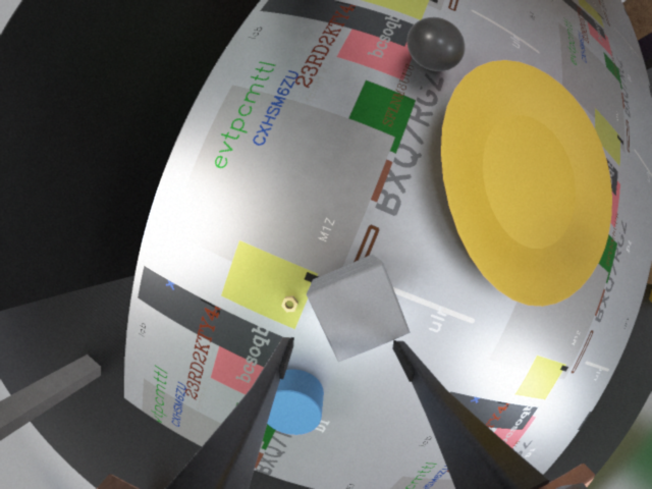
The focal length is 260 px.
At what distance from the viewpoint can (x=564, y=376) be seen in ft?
0.56

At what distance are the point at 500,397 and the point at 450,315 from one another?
112 millimetres

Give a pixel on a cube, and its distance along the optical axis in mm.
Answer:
(358, 308), 132 mm

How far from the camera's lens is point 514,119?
15.7 centimetres

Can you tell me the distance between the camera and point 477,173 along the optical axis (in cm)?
15.9

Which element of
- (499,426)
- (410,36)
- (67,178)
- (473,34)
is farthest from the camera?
(67,178)

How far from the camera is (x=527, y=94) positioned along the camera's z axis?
0.15 metres

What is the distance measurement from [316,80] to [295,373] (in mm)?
212

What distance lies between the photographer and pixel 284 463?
0.617 feet

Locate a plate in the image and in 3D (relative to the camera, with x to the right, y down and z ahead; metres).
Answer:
[526,181], at (0.155, -0.049, 0.160)

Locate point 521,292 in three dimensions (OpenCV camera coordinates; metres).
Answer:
(0.137, 0.034, 0.149)

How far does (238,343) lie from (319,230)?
0.10 m

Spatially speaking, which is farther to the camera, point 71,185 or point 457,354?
point 71,185

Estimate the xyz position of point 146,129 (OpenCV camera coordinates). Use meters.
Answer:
(-0.319, -0.203, 0.362)

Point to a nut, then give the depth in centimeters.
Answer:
(288, 308), 17.4 centimeters

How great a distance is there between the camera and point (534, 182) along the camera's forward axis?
0.524ft

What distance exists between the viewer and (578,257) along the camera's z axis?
15.1 cm

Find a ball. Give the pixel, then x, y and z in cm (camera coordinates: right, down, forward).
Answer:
(436,44), at (7.1, -12.9, 12.6)

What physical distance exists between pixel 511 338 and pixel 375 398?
12.3cm

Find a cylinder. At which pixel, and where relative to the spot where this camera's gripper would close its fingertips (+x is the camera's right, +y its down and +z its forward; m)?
[296, 403], offset (-0.028, 0.053, 0.020)

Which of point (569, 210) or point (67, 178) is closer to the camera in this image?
point (569, 210)

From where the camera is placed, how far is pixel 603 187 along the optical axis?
0.14 m
